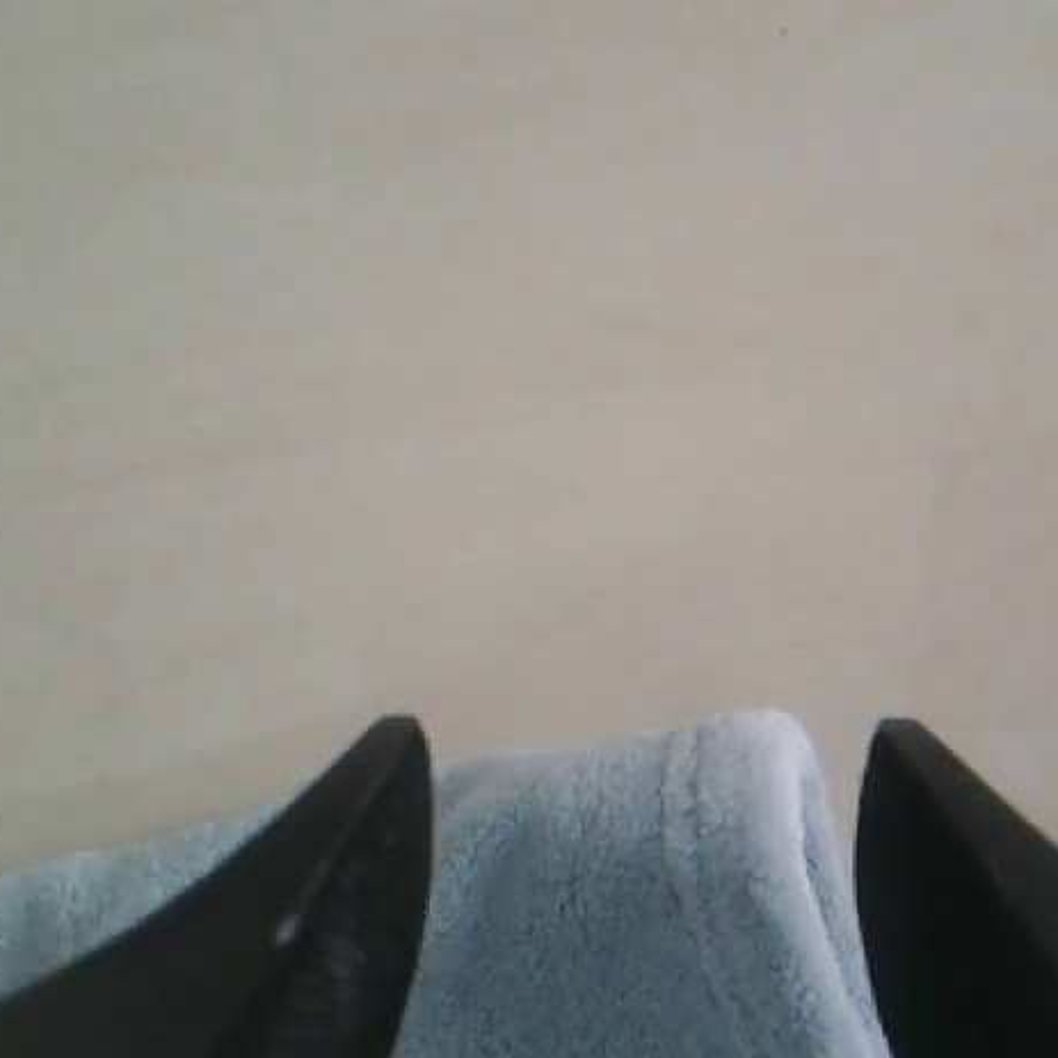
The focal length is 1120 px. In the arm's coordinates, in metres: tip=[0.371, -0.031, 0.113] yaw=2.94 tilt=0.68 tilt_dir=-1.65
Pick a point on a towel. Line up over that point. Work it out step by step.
Towel: pixel (677, 878)
Spot straight below the gripper: (683, 825)
Gap right in the picture ~ -0.002 m
Gap up in the picture ~ -0.007 m
Picture right, in the arm's axes = (cos(yaw), sin(yaw)) = (cos(2.94), sin(2.94)) = (-0.980, 0.200)
Picture up, in the arm's axes = (-sin(yaw), cos(yaw)) = (-0.200, -0.980)
Move = gap right * picture right + gap up * picture up = -0.002 * (-0.980, 0.200) + (-0.007) * (-0.200, -0.980) = (0.003, 0.006) m
New position = tip + move = (0.371, -0.031) + (0.003, 0.006) = (0.374, -0.025) m
Length of the move = sqrt(0.003**2 + 0.006**2) = 0.007 m
Lined up before moving (within 0.02 m)? 0.007 < 0.02, so yes
